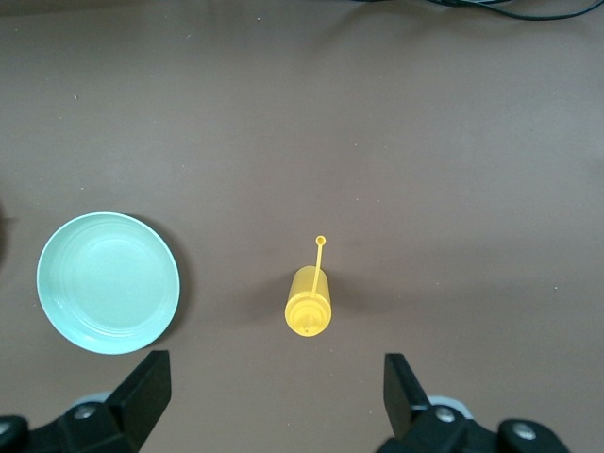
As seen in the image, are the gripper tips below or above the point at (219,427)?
above
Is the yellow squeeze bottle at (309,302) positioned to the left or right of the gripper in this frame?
right
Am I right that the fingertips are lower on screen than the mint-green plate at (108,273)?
yes
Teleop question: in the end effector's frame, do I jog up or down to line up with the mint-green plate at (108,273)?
down
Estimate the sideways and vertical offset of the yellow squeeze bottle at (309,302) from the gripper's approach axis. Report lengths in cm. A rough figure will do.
2 cm right and 4 cm down
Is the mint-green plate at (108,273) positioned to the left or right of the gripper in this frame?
left
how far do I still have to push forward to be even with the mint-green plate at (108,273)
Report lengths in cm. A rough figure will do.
approximately 35 cm
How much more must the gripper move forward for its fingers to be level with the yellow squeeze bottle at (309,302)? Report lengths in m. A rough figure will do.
approximately 0.20 m
